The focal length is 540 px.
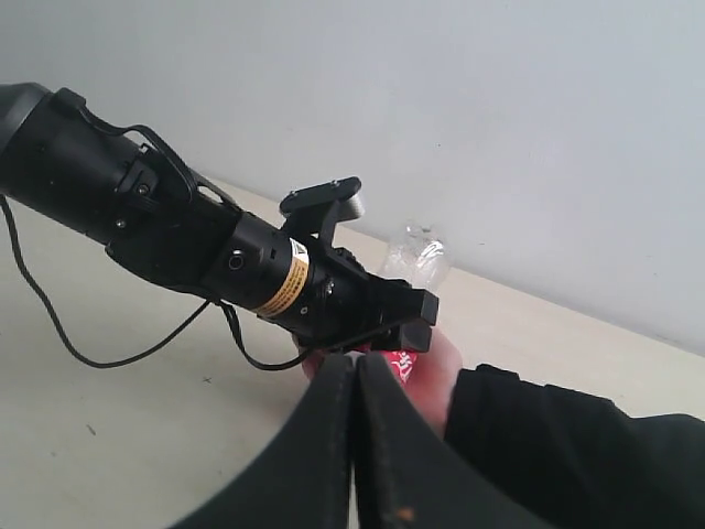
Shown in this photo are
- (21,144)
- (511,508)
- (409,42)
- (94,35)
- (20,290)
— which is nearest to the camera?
(511,508)

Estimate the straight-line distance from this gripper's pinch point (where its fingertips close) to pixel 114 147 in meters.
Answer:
0.21

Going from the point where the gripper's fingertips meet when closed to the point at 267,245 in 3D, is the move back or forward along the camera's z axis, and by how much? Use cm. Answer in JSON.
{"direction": "forward", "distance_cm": 19.2}

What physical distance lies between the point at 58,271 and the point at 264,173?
1.106ft

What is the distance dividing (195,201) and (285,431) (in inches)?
8.96

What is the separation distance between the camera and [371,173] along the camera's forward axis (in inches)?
30.59

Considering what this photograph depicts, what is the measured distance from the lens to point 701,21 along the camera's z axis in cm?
53.9

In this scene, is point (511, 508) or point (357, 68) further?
point (357, 68)

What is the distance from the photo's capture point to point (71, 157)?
26.2cm

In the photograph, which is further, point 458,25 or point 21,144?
point 458,25

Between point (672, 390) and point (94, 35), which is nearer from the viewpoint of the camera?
point (672, 390)

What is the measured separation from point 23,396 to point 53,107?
319 mm

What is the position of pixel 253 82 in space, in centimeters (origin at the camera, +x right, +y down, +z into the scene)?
(-14.2, -23.5, 79.6)

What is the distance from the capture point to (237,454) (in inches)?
17.82

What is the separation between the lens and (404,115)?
71.7 centimetres

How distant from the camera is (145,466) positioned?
43.1 cm

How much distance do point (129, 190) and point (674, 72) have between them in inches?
21.80

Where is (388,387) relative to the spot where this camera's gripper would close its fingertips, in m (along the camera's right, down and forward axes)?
(0.007, -0.006, -0.021)

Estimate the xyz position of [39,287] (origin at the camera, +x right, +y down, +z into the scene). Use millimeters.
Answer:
(-340, 48, 598)

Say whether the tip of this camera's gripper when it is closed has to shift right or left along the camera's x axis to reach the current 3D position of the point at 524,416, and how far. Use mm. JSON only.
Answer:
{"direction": "right", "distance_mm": 110}

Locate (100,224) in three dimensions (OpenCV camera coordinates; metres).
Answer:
(-0.129, -0.010, 0.281)

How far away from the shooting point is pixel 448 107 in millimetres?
687

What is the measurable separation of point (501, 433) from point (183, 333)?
0.35 meters

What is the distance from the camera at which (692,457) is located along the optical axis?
1.011ft

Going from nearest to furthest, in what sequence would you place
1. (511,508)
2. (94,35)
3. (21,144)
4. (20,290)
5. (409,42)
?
1. (511,508)
2. (21,144)
3. (20,290)
4. (409,42)
5. (94,35)

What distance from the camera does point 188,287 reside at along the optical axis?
31.1 cm

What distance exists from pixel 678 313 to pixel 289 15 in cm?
62.4
